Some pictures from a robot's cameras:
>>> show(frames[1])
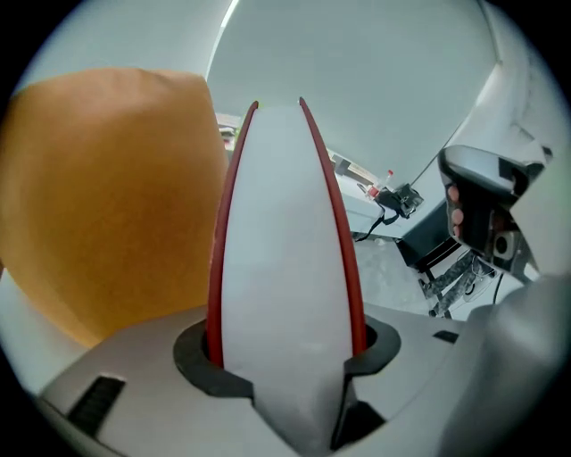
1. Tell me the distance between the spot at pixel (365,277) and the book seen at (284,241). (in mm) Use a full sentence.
The direct distance between the spot at pixel (365,277) and the book seen at (284,241) works out to 1060 mm.
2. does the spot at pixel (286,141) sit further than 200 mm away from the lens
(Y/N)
N.
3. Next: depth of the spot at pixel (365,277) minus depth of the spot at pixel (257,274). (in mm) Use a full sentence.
The depth of the spot at pixel (365,277) minus the depth of the spot at pixel (257,274) comes out to 824 mm.
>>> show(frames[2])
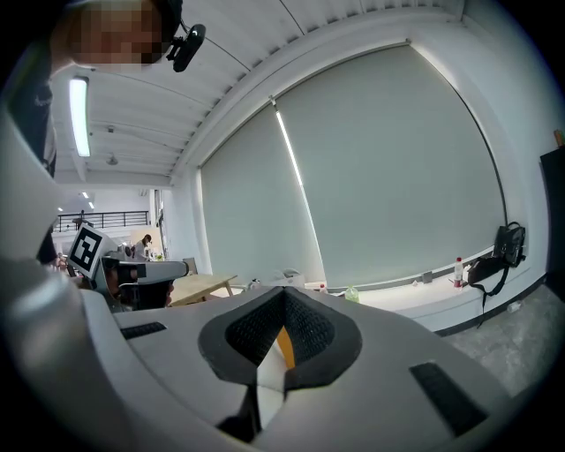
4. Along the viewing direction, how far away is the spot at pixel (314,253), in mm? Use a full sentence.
The spot at pixel (314,253) appears at a camera distance of 1191 mm.
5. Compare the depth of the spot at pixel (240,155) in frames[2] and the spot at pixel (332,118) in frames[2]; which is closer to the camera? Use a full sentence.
Between the spot at pixel (240,155) in frames[2] and the spot at pixel (332,118) in frames[2], the lens is nearest to the spot at pixel (332,118) in frames[2].
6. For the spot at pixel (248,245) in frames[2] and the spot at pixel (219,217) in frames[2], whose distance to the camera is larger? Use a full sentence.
When the spot at pixel (248,245) in frames[2] and the spot at pixel (219,217) in frames[2] are compared by camera distance, the farther is the spot at pixel (219,217) in frames[2].
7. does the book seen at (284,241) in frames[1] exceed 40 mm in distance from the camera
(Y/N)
Y.
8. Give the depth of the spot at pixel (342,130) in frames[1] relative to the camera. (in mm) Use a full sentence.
Measured from the camera, the spot at pixel (342,130) in frames[1] is 578 mm away.
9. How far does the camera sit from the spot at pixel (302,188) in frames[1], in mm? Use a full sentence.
The camera's distance to the spot at pixel (302,188) in frames[1] comes out to 78 mm.
